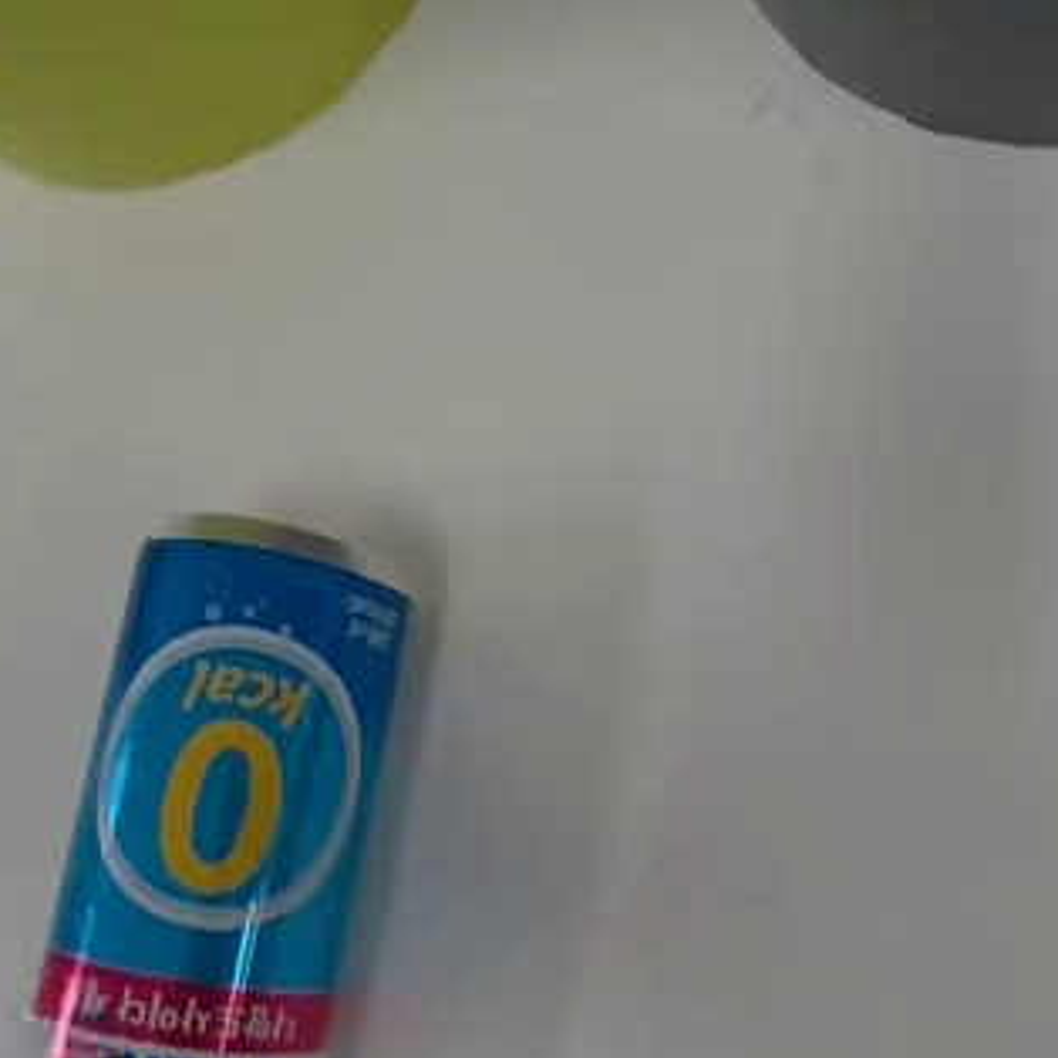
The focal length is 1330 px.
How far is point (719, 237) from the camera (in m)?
0.274
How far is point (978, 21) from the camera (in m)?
0.226
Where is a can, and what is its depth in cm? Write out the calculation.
Location: (210, 891)
Endpoints: (61, 886), (348, 948)
Size in the image = sqrt((348 - 61)^2 + (948 - 886)^2) = 294 px
Real size ≈ 5.1 cm
Depth = focal length * real size / size in the image = 1330 * 5.1 / 294 = 23.1 cm
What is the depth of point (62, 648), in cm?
29.5
